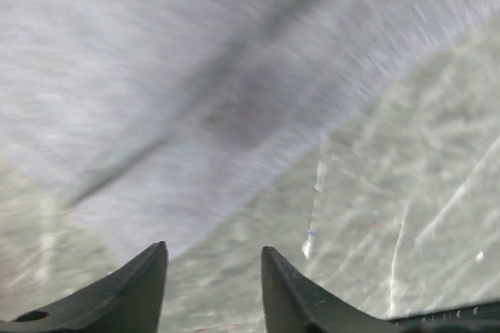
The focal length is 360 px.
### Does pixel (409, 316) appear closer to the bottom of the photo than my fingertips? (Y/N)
Y

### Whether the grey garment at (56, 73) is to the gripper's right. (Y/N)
N

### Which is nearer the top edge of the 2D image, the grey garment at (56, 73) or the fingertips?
the grey garment at (56, 73)

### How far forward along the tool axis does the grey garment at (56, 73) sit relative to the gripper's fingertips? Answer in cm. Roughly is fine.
8

